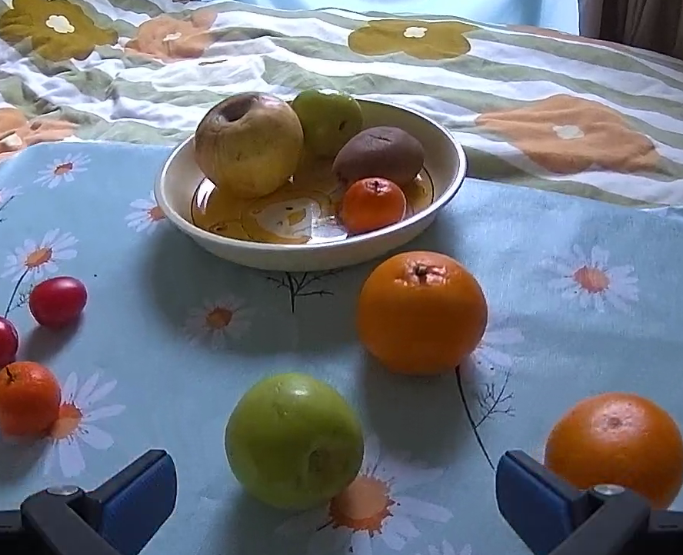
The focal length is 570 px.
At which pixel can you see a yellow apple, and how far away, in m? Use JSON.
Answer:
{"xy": [249, 144], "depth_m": 0.344}

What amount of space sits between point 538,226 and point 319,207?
14.3cm

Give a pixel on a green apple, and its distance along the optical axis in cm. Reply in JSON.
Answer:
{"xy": [293, 440], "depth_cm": 19.9}

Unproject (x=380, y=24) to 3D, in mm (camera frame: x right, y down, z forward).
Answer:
(88, -567, 1197)

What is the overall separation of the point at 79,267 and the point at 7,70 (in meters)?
1.043

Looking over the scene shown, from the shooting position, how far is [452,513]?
21.6 cm

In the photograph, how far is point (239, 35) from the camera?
1.205 metres

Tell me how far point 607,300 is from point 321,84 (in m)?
0.810

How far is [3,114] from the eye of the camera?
1003mm

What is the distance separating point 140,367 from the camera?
0.937ft

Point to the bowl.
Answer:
(249,243)

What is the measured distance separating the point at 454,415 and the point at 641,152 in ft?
2.328

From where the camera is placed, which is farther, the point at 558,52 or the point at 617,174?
the point at 558,52

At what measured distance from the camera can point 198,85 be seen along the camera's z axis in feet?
3.460

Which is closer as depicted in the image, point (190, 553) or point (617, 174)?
point (190, 553)

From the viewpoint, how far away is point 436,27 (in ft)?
3.838

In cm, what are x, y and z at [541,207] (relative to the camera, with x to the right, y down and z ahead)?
(13.6, -4.9, 37.4)

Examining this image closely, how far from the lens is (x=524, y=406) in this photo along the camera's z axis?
0.255 metres

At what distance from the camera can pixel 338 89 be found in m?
0.989

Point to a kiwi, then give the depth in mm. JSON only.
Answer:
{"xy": [378, 156], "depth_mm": 359}

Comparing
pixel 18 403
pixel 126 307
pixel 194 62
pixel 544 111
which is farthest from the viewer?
pixel 194 62
